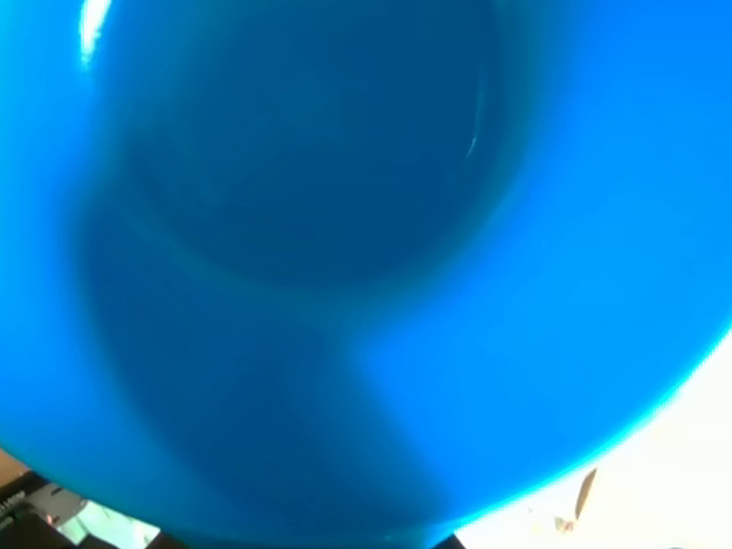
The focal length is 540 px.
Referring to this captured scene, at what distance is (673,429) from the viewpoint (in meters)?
0.727

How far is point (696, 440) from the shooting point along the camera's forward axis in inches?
28.44

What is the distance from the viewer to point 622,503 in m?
0.769

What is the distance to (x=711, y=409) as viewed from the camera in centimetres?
70.8

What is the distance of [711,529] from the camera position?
2.448 feet

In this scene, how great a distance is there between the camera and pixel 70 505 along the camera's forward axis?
1.624ft

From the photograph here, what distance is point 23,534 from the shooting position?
1.320 feet

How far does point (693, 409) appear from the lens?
71.4 centimetres
